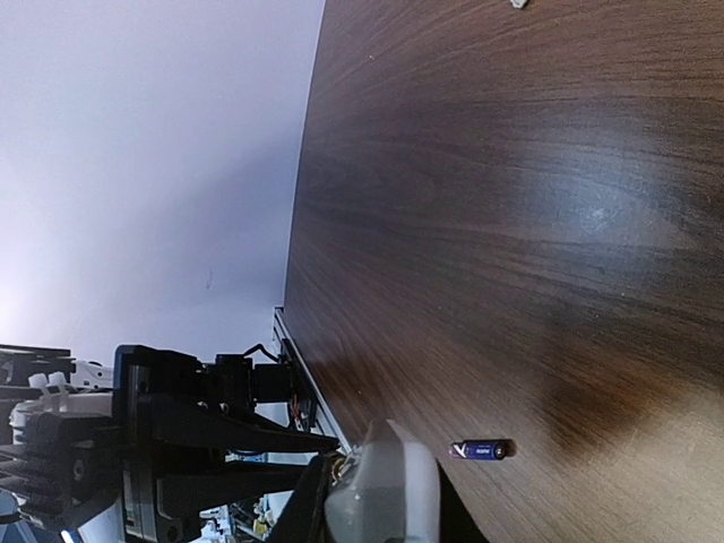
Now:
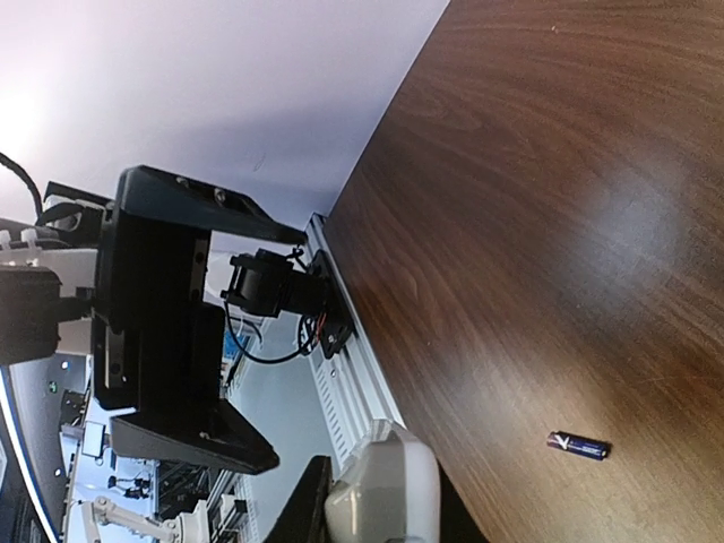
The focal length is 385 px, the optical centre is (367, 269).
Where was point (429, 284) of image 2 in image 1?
[347, 337]
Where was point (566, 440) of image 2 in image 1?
[463, 448]
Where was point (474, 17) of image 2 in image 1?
[327, 77]
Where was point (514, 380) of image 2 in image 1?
[417, 402]
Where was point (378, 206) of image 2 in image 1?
[306, 282]
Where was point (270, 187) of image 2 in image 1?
[226, 297]
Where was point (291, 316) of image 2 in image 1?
[278, 406]
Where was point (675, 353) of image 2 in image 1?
[532, 315]
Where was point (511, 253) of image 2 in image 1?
[386, 282]
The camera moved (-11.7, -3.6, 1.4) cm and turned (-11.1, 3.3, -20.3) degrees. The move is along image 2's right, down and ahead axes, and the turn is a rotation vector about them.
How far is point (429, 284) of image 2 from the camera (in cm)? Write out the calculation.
Same point in image 1: (347, 337)
Lens distortion: small
Without the rotation = (347, 337) rotated by (11.1, -3.3, 20.3) degrees = (316, 248)
Parallax in x = 316 − 429 = -113 px
Pixels from centre = 316 − 367 = -51 px
Depth = (focal length × move right − pixels from centre × move ahead) / parallax = (385 × (-11.7) − (-51) × 1.4) / (-113) = (-4504.5 − (-71.4)) / (-113) = -4433.1 / (-113) = 39.2 cm
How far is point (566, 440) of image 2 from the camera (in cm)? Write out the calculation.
Same point in image 1: (463, 448)
Lens distortion: too large to triangulate
Depth ≈ 21.1 cm
